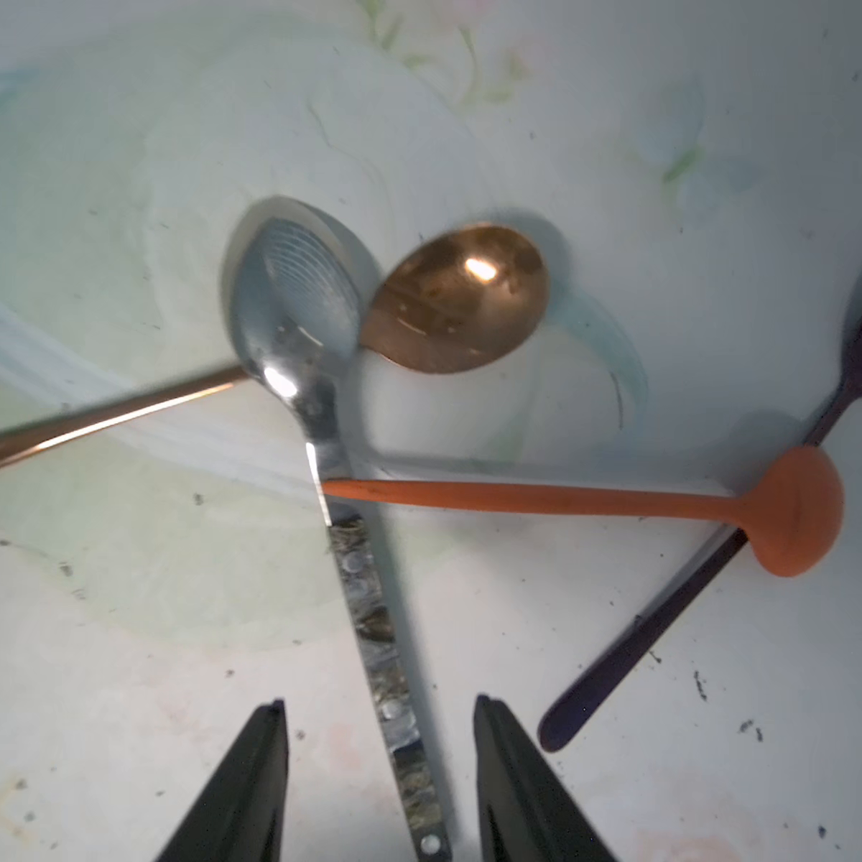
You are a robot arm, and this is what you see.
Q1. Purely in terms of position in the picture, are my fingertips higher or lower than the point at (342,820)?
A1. Higher.

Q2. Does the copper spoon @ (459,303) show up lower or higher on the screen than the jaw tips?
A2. Higher.

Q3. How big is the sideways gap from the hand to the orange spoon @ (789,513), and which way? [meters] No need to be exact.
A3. Right 0.14m.

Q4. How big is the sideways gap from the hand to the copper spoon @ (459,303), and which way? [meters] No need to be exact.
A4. Right 0.03m.

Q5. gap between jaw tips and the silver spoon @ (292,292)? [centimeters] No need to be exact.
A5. 12cm.

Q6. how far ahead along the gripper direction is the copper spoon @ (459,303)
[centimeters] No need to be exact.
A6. 9cm.

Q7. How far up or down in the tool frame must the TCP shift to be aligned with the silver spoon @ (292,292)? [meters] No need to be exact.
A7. Up 0.06m.

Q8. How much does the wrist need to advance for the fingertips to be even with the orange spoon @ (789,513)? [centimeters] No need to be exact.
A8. 7cm.

